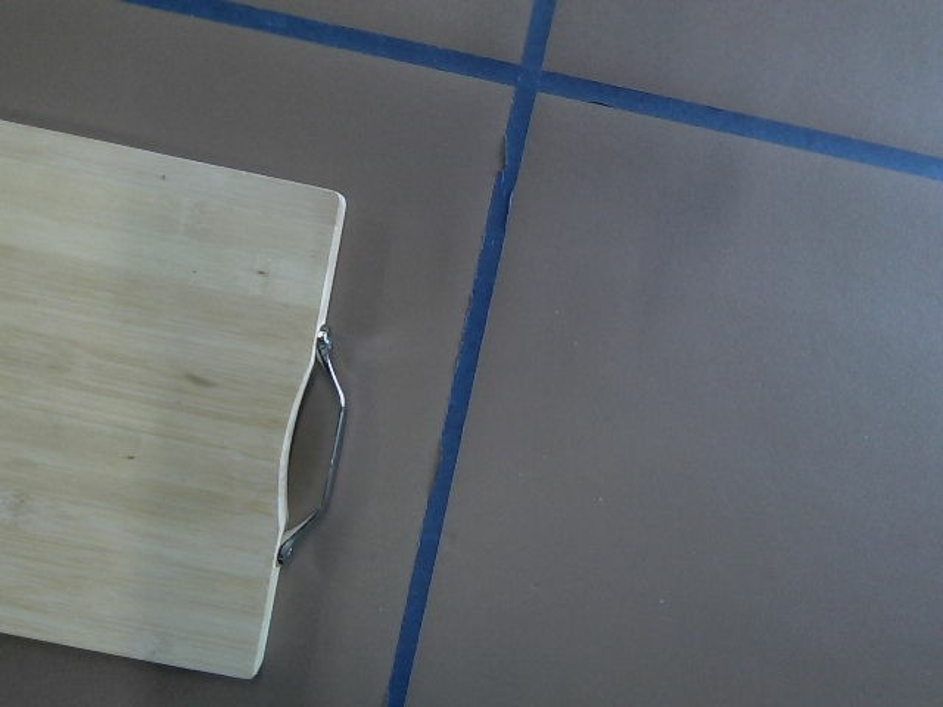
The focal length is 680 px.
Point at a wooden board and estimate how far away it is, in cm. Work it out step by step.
Location: (165, 280)
Edge pixels: (83, 647), (174, 157)
Size in the image = sqrt((174 - 83)^2 + (647 - 157)^2) = 498 px
Actual size: about 24.3 cm
Depth = focal length * actual size / size in the image = 680 * 24.3 / 498 = 33.2 cm
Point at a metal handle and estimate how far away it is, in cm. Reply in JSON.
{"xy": [321, 345], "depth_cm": 32.9}
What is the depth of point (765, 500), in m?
0.35
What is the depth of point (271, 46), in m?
0.32
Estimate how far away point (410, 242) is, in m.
0.33
